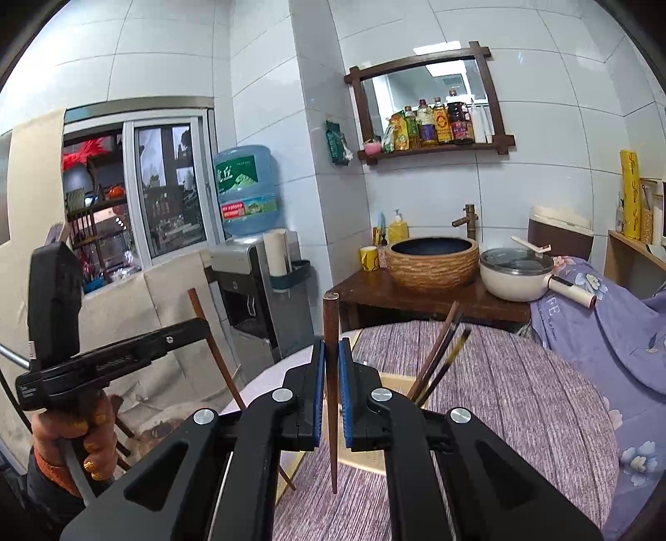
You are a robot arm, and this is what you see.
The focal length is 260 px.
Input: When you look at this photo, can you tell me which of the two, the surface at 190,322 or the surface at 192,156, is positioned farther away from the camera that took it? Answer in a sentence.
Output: The surface at 192,156 is the more distant one.
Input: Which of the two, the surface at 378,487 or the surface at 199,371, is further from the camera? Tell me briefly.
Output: The surface at 199,371, by depth.
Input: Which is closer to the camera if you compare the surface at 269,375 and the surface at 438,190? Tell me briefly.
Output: The surface at 269,375, I think.
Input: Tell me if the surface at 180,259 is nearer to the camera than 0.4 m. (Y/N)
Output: N
